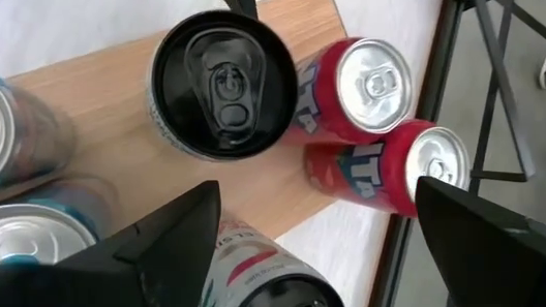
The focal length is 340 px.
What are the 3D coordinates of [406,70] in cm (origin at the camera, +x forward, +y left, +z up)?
(19.6, -8.0, 4.9)

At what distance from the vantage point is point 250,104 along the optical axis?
0.124m

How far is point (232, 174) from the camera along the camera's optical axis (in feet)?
0.925

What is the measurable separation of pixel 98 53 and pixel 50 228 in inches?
6.39

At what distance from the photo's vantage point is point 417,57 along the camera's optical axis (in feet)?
1.344

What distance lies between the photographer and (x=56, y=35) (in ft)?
0.886

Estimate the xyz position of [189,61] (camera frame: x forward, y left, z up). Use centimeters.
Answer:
(11.7, 2.9, 3.2)

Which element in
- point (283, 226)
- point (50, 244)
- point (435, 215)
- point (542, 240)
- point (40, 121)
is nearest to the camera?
point (542, 240)

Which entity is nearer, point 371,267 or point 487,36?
point 487,36

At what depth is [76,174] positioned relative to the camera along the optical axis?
239 mm

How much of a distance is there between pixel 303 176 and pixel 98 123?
0.554 ft

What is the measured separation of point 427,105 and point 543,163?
6.416 ft

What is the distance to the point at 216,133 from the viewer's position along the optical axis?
121 millimetres

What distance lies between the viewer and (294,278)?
0.136 metres

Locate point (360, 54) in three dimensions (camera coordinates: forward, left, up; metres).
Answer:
(0.185, -0.049, 0.056)

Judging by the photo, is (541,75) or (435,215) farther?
(541,75)

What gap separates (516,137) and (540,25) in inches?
88.95

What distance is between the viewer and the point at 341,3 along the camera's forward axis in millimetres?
368

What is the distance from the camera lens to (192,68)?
0.118m

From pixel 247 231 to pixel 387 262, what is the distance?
250 mm

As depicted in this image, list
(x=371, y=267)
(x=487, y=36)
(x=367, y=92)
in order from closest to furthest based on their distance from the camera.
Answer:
(x=367, y=92), (x=487, y=36), (x=371, y=267)

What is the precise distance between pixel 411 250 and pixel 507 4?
1.960m

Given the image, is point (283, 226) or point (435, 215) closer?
point (435, 215)
